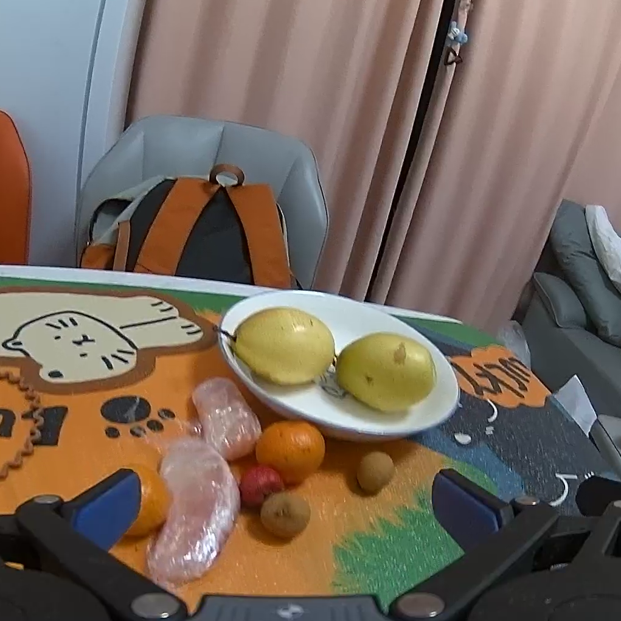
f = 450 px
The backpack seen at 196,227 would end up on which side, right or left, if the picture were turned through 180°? right
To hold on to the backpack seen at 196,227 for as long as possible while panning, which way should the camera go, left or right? left
